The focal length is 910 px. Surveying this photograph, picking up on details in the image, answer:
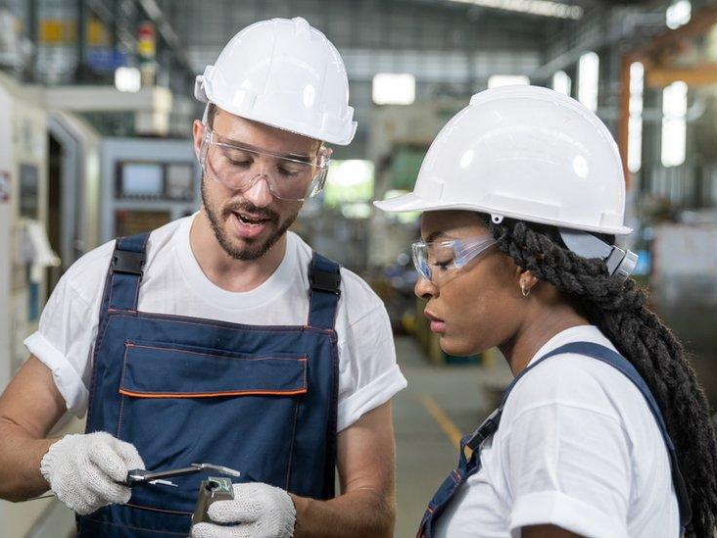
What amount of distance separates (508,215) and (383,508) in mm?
722

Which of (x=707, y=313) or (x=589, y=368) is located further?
(x=707, y=313)

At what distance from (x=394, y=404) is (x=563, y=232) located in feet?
21.9

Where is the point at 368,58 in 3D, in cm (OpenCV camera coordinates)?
(26, -536, 2308)

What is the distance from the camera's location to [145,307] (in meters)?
1.74

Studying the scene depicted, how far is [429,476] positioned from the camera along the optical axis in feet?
18.5

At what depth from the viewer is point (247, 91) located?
1753 mm

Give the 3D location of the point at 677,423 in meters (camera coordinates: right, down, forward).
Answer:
(0.44, 0.22, 1.28)

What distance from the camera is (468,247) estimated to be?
4.36 ft

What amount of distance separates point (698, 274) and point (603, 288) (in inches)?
238

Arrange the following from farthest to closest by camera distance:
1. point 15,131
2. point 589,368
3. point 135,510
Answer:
point 15,131
point 135,510
point 589,368

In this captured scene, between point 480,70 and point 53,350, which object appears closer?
point 53,350

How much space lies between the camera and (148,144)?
20.9ft

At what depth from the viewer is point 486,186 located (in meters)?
1.31

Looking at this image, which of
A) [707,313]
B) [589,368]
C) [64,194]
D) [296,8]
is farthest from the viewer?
[296,8]

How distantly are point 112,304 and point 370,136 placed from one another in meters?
11.8

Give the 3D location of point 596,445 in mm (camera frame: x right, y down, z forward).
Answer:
(270, 201, 1043)

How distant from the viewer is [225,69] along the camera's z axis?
1.80 m

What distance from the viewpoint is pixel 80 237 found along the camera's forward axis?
19.2 feet

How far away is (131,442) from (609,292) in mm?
905

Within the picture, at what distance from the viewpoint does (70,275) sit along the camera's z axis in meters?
1.77

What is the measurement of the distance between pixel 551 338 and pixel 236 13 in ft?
73.4

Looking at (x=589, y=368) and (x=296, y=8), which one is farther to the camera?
(x=296, y=8)
